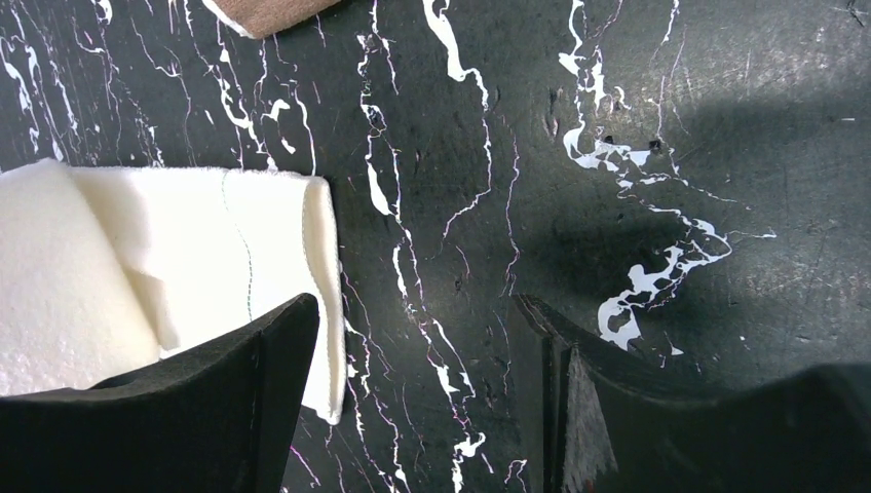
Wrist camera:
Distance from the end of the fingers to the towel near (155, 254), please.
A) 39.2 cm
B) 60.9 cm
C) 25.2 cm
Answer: C
